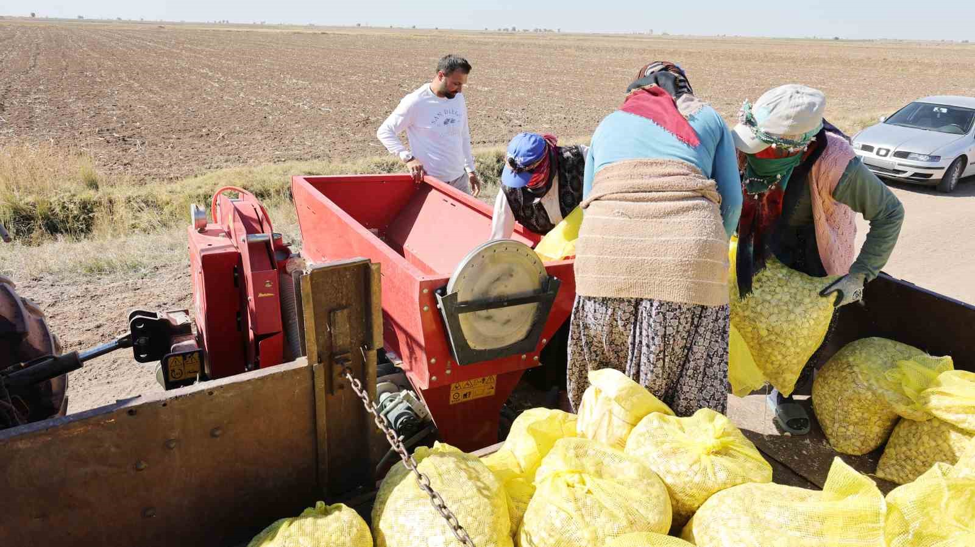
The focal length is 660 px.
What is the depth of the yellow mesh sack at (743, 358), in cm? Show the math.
Edges: (730, 325), (759, 390)
Actual span ~ 32.8 cm
Apparent span = sqrt((759 - 730)**2 + (390 - 325)**2) = 71 px
Depth = focal length * actual span / apparent span = 660 * 32.8 / 71 = 304.9 cm
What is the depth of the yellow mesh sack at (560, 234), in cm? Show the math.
Edges: (535, 251), (582, 209)
Actual span ~ 30.7 cm
Apparent span = sqrt((582 - 535)**2 + (251 - 209)**2) = 63 px
Depth = focal length * actual span / apparent span = 660 * 30.7 / 63 = 321.6 cm
